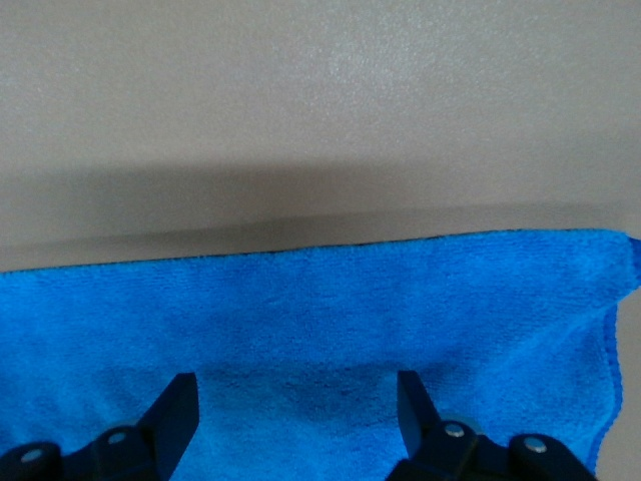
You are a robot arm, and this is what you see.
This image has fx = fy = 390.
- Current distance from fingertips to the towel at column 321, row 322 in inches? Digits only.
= 1.5
